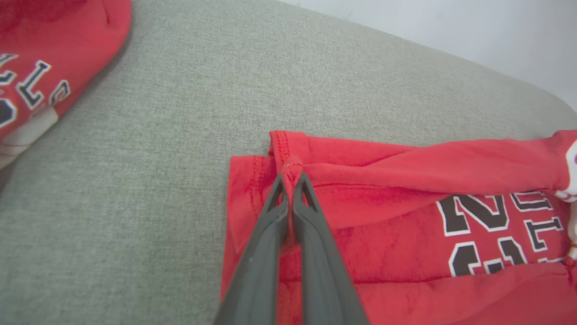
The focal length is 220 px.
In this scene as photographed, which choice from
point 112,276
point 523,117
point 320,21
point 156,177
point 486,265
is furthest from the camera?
point 523,117

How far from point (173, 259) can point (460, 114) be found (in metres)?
0.267

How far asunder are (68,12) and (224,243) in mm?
163

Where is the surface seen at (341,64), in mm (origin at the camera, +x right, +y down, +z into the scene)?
(51, -84, 202)

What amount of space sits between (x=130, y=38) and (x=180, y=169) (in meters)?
0.113

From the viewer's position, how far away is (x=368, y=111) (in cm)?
17.6

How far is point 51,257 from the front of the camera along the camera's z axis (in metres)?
0.089

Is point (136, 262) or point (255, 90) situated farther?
point (255, 90)

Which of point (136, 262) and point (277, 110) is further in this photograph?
point (277, 110)

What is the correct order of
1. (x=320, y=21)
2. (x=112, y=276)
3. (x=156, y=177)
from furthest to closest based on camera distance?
(x=320, y=21), (x=156, y=177), (x=112, y=276)

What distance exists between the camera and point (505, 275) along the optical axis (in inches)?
5.16

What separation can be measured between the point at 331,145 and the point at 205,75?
0.100 meters

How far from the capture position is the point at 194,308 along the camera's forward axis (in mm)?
95

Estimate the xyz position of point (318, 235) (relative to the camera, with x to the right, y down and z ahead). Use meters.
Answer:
(0.010, 0.025, 0.068)

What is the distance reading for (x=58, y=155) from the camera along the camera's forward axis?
0.107 meters

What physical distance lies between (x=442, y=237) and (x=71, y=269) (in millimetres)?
198

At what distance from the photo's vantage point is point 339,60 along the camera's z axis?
0.674 feet

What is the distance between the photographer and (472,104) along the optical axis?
0.233m

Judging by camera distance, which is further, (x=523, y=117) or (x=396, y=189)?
(x=523, y=117)

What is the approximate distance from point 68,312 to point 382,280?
145mm

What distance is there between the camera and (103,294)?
0.089m

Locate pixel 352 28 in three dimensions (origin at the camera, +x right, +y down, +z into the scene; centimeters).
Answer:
(7.4, -14.1, 24.1)

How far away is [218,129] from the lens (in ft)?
0.442
